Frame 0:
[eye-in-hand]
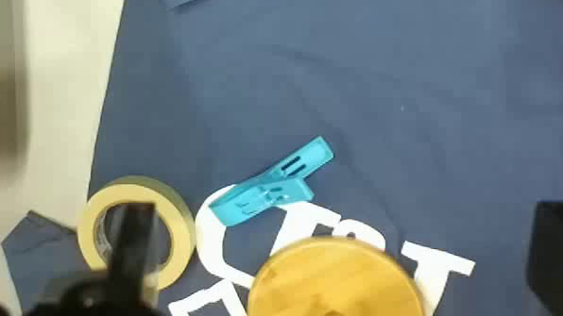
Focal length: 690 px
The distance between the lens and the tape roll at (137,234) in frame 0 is 13.6 cm.
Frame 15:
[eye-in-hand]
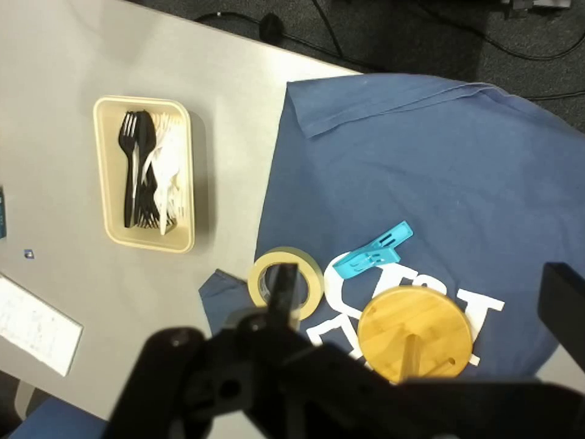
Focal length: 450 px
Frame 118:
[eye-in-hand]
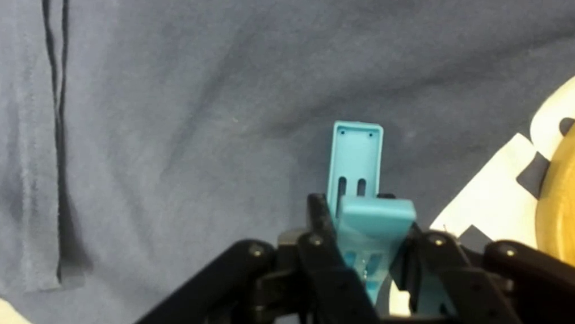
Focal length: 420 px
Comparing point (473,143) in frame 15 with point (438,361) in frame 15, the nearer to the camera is point (473,143) in frame 15.
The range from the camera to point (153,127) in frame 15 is 67.5 cm.
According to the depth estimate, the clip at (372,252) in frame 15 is 60.9 cm from the camera.
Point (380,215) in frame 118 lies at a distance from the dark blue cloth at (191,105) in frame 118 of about 10.5 cm.
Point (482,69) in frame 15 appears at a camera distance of 118.0 cm.
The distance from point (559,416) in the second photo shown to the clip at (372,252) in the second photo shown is 53.1 cm.
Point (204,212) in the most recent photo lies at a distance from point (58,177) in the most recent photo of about 7.5 cm.
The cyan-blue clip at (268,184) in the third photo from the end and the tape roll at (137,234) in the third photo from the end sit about 48.5 cm from each other.
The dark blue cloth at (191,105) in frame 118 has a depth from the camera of 19.5 cm.
